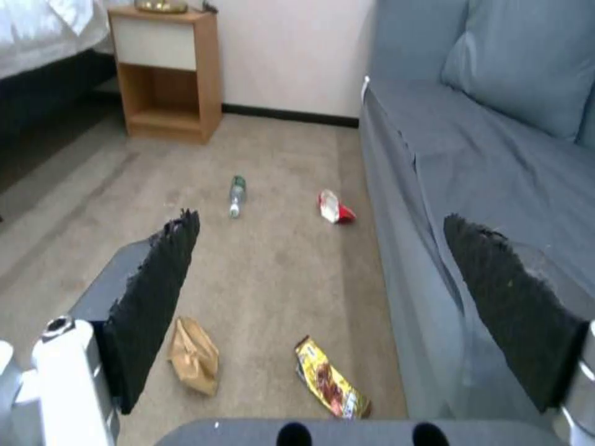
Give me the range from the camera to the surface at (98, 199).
Approx. 115.7 cm
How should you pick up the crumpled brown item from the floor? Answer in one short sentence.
Close the fingers gently around its middle, since it looks thin and easily crushed.
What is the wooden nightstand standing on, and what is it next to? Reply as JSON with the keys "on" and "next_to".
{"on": "carpet", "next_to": "bed"}
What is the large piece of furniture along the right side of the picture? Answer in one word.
Sofa
